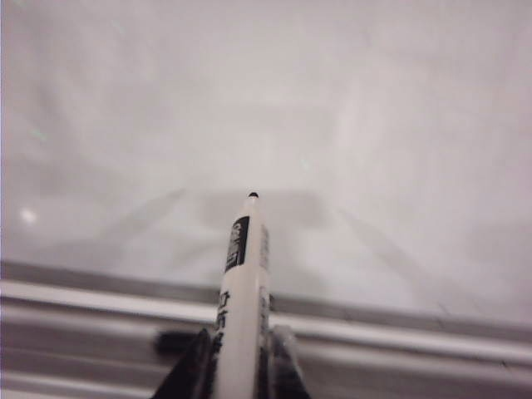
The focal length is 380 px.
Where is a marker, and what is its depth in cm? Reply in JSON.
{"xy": [238, 344], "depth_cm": 9.1}
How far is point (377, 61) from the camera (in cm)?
20.7
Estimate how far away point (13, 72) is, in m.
0.222
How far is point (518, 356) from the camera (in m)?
0.301
